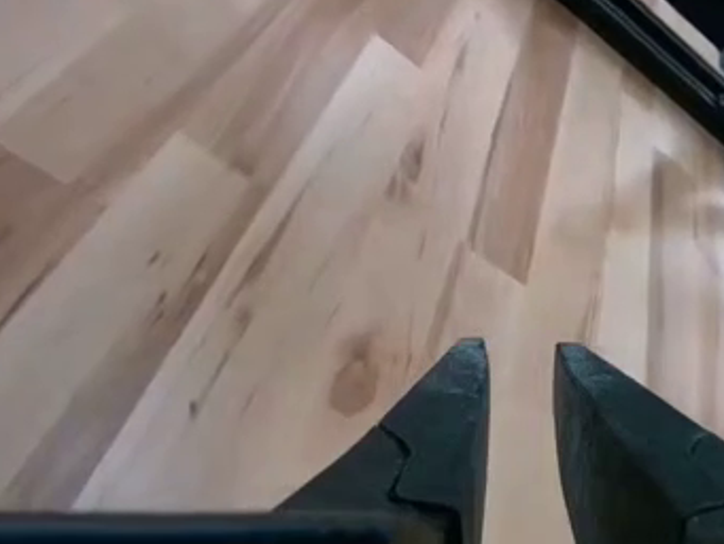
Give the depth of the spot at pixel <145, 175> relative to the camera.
From the lens, the spot at pixel <145, 175> is about 27.7 centimetres away.
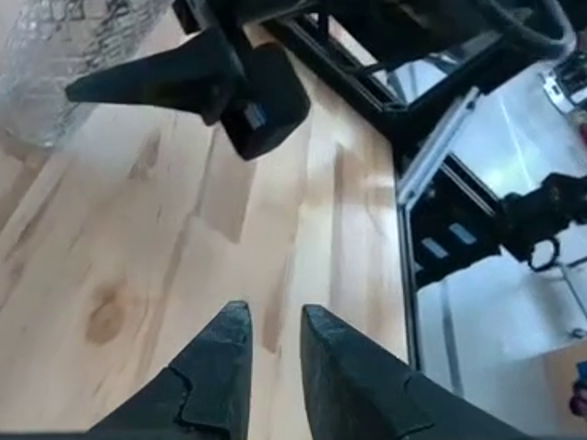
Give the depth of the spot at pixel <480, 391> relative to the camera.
From the lens, the spot at pixel <480, 391> is about 265.9 centimetres away.
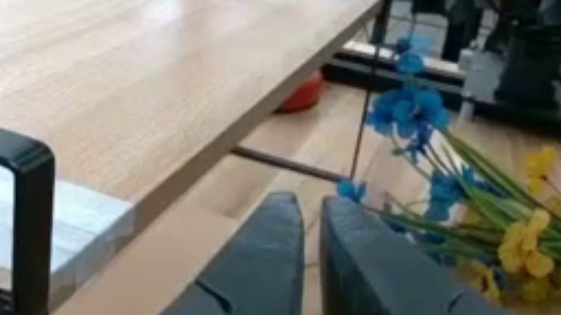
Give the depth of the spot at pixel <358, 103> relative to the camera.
From the lens, the spot at pixel <358, 103> is about 73.8 centimetres away.
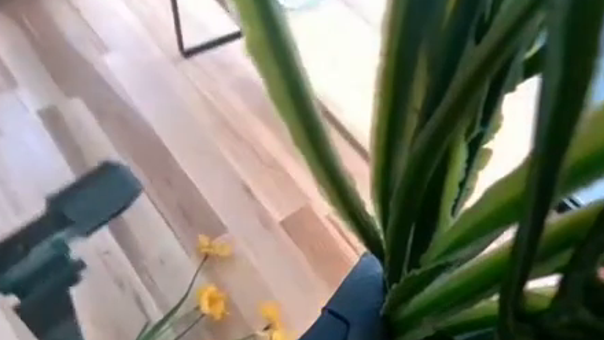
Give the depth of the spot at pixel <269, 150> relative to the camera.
From the lens, the spot at pixel <269, 150> is about 50.9 centimetres away.
